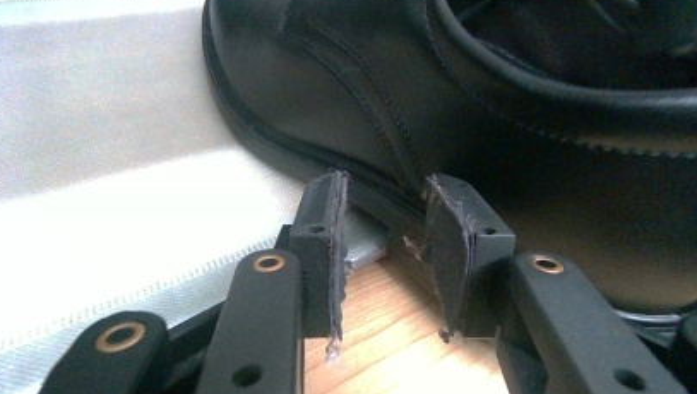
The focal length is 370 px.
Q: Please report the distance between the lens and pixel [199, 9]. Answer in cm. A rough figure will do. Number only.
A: 25
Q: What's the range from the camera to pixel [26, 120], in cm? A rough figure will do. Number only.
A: 18
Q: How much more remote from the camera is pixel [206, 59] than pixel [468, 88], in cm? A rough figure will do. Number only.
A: 9
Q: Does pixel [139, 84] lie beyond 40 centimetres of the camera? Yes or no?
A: No.
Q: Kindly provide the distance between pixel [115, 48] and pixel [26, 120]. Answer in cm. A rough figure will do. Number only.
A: 6
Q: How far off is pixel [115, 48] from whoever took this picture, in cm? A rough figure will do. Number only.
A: 21
